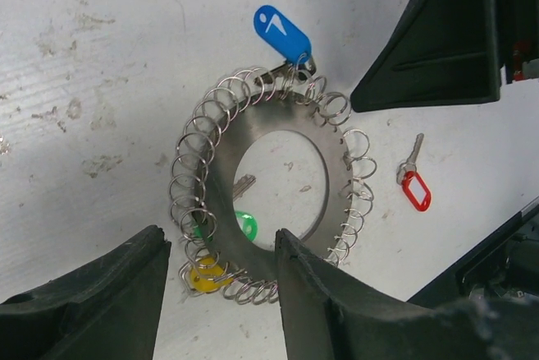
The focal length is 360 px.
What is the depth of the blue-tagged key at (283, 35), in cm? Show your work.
Real size ≈ 4.7 cm
Edges: (256, 11), (308, 58)
Size in the image = √((308 - 256)² + (58 - 11)²) = 70 px
Depth = focal length × real size / size in the image = 360 × 4.7 / 70 = 24.2 cm
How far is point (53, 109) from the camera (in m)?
0.184
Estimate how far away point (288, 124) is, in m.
0.252
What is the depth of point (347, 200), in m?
0.288
